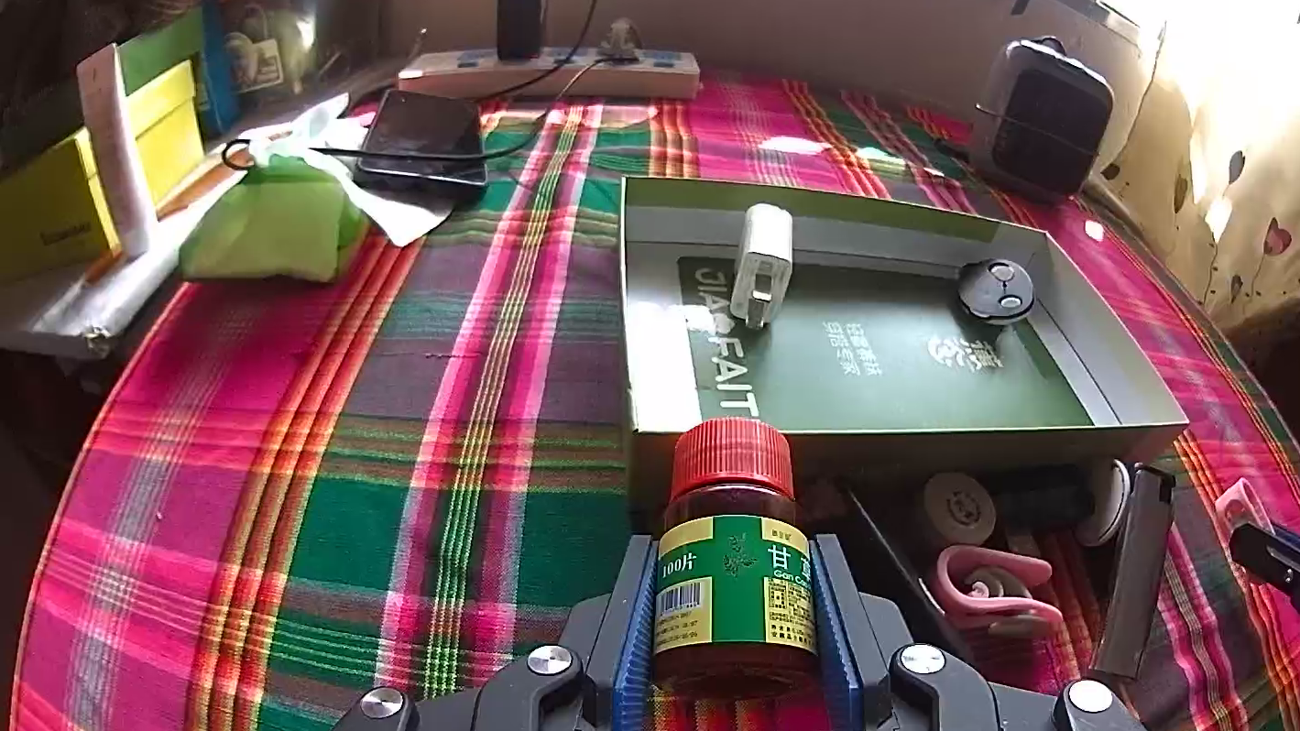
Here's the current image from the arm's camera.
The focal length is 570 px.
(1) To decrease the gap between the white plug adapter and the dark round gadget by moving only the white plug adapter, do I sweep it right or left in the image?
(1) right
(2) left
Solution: (1) right
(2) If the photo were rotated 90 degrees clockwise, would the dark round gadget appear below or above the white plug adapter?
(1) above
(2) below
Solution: (2) below
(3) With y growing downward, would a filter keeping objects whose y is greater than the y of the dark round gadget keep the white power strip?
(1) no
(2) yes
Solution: (1) no
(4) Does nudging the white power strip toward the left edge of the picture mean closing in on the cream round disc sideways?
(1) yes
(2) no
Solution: (2) no
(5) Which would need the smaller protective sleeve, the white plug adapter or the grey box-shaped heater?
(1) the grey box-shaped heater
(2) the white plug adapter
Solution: (2) the white plug adapter
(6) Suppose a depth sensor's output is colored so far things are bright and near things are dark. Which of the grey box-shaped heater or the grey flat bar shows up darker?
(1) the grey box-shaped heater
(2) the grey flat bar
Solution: (2) the grey flat bar
